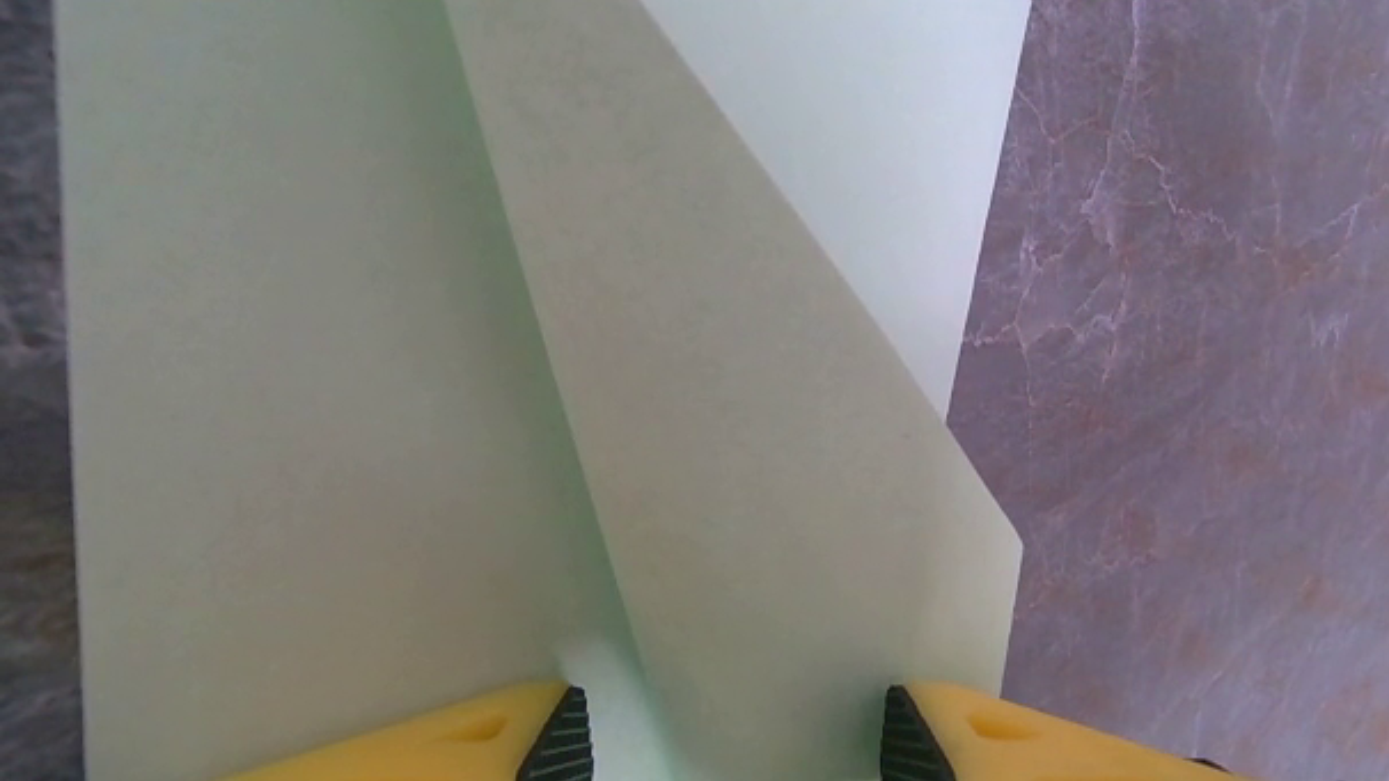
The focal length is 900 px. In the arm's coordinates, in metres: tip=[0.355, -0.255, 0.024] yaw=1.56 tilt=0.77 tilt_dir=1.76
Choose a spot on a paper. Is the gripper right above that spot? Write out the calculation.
Paper: at (338, 537)
Going straight down, the gripper lands at: (671, 679)
Offset right in the picture ≈ -0.032 m
Offset up in the picture ≈ 0.029 m
Picture right, in the arm's axes = (cos(yaw), sin(yaw)) = (cos(1.56), sin(1.56)) = (0.011, 1.000)
Picture up, in the arm's axes = (-sin(yaw), cos(yaw)) = (-1.000, 0.011)
Move = offset right × picture right + offset up × picture up = -0.032 × (0.011, 1.000) + 0.029 × (-1.000, 0.011) = (-0.029, -0.032) m
Target = tip + move = (0.355, -0.255) + (-0.029, -0.032) = (0.326, -0.287) m
Distance to move = √((-0.029)² + (-0.032)²) = 0.043 m
Lined up (within 0.02 m)? 0.043 ≥ 0.02, so no
